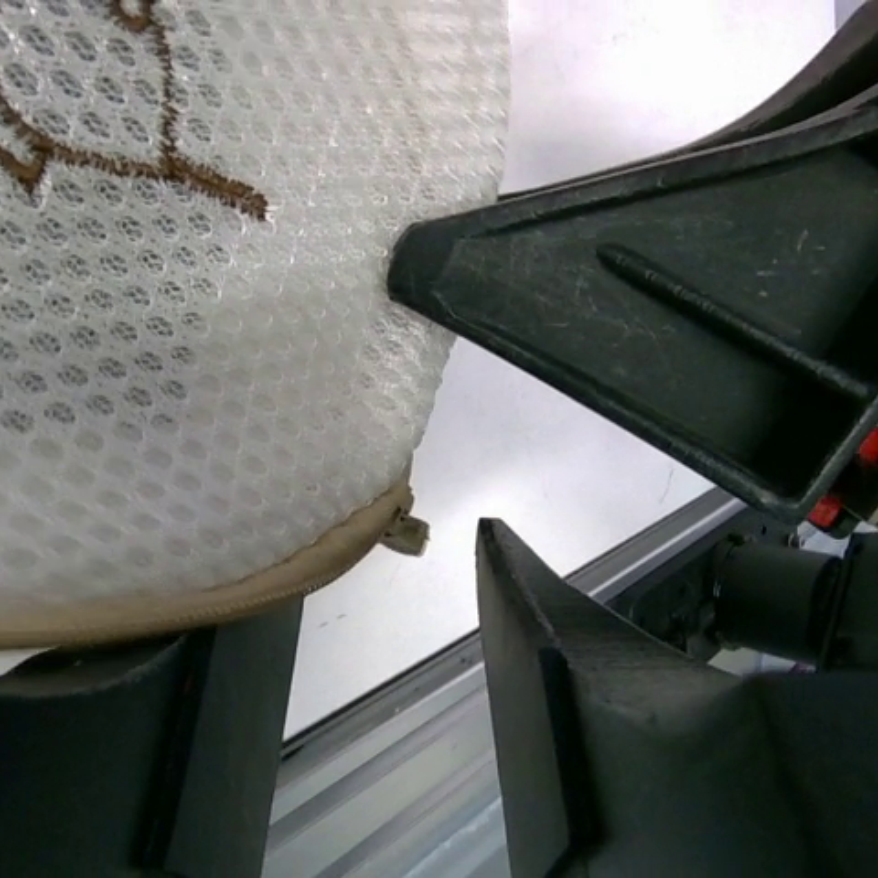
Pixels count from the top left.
the fabric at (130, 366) lateral offset relative to the gripper: 2.8 cm left
